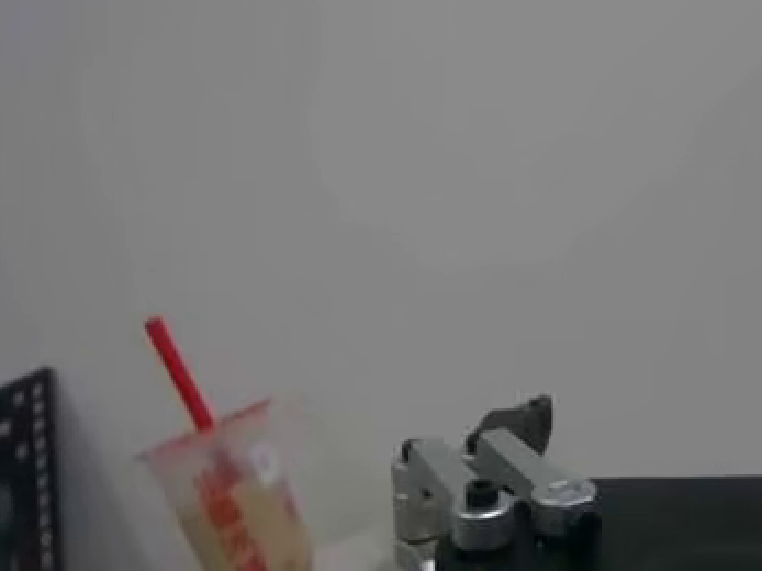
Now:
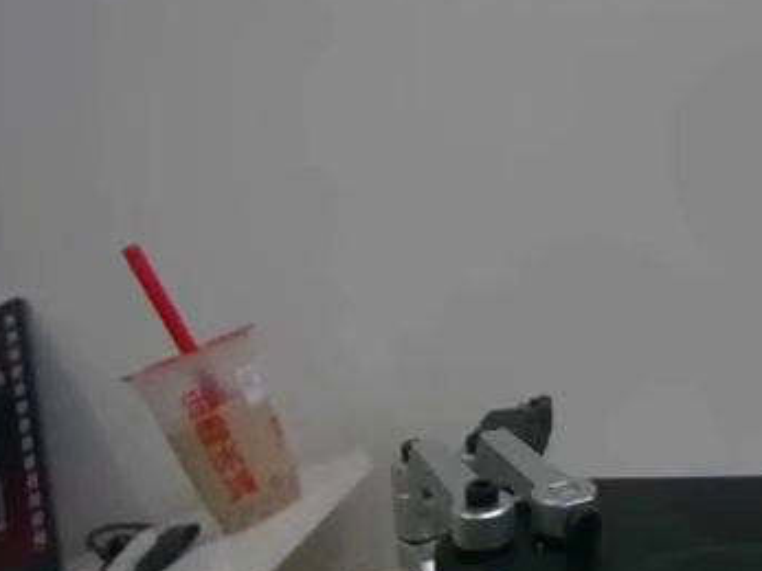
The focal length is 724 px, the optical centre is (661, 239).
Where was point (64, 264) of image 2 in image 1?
[92, 334]
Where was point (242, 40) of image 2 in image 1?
[273, 110]
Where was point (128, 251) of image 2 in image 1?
[149, 325]
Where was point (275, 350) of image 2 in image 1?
[296, 423]
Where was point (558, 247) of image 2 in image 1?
[586, 317]
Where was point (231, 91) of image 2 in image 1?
[260, 160]
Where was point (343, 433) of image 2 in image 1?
[362, 511]
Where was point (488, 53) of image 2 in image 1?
[515, 120]
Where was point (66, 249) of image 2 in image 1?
[95, 319]
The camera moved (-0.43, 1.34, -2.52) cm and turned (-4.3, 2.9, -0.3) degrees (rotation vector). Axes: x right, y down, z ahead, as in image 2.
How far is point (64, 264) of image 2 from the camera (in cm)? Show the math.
Match in image 1: (92, 334)
Lens distortion: too large to triangulate
Depth ≈ 65.6 cm
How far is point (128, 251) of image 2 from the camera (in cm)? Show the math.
Match in image 1: (149, 325)
Lens distortion: small
Without the rotation = (149, 325) rotated by (4.3, -2.9, 0.3) degrees = (95, 270)
Shift in x = 95 − 128 = -33 px
Pixels from centre = 95 − 661 = -566 px
Depth = (focal length × move right − pixels from centre × move ahead) / shift = (724 × (-0.43) − (-566) × (-2.52)) / (-33) = (-311.32 − 1426.32) / (-33) = -1737.64 / (-33) = 52.7 cm
